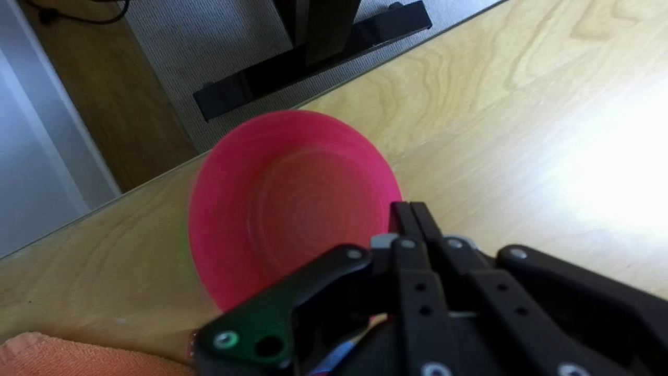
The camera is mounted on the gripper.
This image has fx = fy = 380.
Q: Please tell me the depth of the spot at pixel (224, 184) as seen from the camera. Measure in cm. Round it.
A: 18 centimetres.
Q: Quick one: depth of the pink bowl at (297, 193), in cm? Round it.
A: 20 centimetres.
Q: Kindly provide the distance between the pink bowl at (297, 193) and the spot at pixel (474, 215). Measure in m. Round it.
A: 0.16 metres.
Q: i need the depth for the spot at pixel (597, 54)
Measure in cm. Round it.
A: 31 centimetres.
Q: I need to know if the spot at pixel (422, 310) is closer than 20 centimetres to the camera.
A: Yes.
